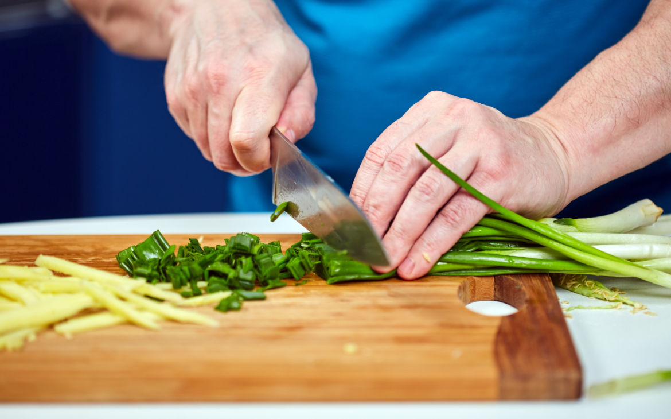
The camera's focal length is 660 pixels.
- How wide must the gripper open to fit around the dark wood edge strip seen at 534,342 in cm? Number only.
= 3.9
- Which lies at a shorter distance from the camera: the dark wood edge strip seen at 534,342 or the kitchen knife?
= dark wood edge strip
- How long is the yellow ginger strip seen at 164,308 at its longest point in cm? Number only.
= 6.2
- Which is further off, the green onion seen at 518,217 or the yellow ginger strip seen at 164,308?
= green onion
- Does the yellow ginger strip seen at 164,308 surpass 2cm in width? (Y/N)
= N
